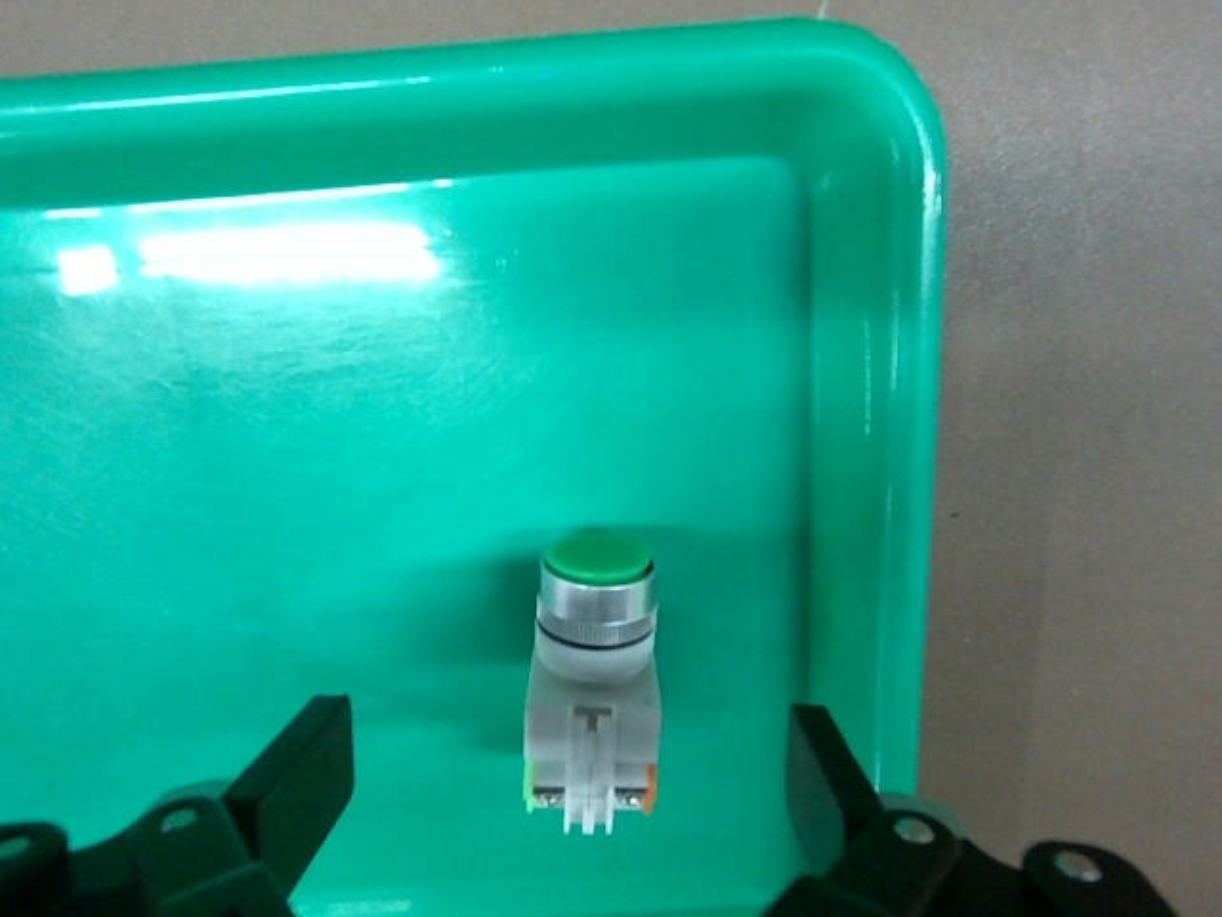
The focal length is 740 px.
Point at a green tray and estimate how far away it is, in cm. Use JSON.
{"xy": [230, 440], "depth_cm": 17.9}
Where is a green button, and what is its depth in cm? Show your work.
Position in the image: (594, 686)
Endpoints: (529, 682), (657, 682)
Size in the image = 657 - 529 = 128 px
Actual size ≈ 2.9 cm
Depth = focal length * actual size / size in the image = 740 * 2.9 / 128 = 16.8 cm
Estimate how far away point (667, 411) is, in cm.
18.0
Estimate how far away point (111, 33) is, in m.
0.155
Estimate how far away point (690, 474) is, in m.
0.184
